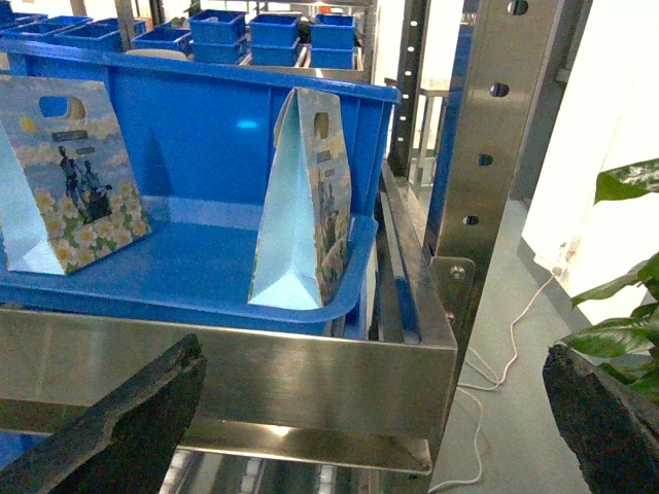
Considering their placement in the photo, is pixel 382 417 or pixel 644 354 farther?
pixel 644 354

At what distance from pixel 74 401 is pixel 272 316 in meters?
0.138

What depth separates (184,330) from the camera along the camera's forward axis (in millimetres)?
245

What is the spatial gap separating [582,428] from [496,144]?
258mm

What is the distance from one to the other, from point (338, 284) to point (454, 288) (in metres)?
0.113

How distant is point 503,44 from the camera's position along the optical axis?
0.273 metres

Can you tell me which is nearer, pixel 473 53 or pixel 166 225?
pixel 473 53

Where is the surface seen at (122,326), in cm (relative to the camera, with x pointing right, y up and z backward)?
(-12.9, -4.3, -24.5)

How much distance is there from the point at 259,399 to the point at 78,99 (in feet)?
1.013

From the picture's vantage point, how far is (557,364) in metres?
0.095

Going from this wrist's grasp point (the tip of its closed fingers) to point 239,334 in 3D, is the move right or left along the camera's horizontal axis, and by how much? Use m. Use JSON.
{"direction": "left", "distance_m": 0.069}

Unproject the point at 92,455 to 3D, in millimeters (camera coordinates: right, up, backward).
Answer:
(-38, -31, -63)

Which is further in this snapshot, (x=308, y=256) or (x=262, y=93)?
(x=262, y=93)

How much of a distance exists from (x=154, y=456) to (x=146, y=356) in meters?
0.190

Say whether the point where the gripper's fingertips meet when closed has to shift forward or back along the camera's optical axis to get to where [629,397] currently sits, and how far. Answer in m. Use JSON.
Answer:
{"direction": "back", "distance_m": 0.022}

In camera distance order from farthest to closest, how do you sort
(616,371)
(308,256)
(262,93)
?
(616,371), (262,93), (308,256)

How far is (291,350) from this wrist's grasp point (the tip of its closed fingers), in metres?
0.156

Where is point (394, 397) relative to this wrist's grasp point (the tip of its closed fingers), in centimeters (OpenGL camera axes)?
(2.6, -6.5, -15.4)

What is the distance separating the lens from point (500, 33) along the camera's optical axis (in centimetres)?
27.1

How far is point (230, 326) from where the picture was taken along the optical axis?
0.821ft

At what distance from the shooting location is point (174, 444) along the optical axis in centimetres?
8.7

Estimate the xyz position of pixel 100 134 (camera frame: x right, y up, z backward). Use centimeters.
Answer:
(-22.2, 11.3, -38.3)

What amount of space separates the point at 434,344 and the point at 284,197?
0.135 metres

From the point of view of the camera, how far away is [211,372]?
255 mm

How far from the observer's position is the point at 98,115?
1.255ft

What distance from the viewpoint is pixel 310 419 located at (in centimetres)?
26.3

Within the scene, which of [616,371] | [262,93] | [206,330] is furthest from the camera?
[616,371]
